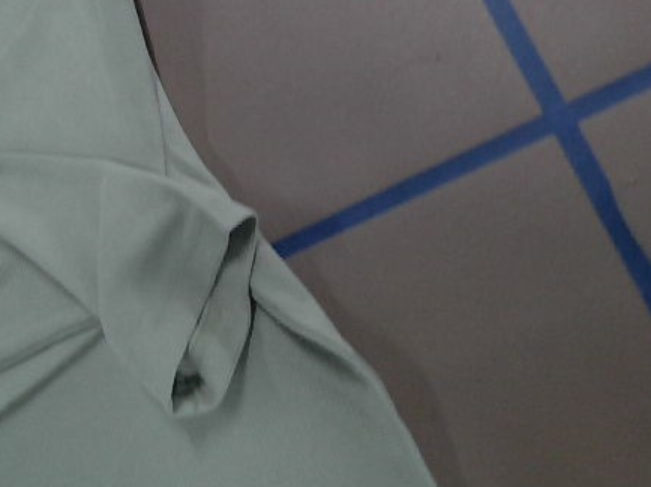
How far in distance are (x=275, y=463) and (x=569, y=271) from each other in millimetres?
155

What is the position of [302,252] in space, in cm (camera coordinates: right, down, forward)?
(-1.1, 0.4, 33.1)

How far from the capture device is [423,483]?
29.8 centimetres

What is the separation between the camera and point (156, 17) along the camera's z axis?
37.6 cm

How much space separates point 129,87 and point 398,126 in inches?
5.97

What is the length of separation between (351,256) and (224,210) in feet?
0.207

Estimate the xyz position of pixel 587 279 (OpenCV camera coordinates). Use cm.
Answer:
(10.6, 1.4, 29.0)

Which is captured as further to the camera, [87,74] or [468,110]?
[87,74]

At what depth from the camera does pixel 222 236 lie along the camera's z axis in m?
0.318

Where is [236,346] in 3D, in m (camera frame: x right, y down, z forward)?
(-0.043, 0.049, 0.330)

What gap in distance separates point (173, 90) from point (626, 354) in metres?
0.251

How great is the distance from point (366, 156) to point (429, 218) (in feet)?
0.139

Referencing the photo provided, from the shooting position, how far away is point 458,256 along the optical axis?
0.308 m

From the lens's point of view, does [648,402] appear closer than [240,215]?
Yes

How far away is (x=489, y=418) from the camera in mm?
295

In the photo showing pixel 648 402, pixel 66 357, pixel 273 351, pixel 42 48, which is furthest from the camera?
pixel 42 48

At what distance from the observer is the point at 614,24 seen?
0.299 metres

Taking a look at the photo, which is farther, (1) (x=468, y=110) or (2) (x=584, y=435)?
(1) (x=468, y=110)

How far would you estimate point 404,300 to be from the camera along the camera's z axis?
12.31 inches

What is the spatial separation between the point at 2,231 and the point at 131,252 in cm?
10.8

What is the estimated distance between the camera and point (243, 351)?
0.334 m

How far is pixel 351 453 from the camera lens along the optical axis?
31.0 centimetres

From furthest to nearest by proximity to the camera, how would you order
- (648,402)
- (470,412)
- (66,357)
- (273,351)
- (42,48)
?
1. (42,48)
2. (66,357)
3. (273,351)
4. (470,412)
5. (648,402)
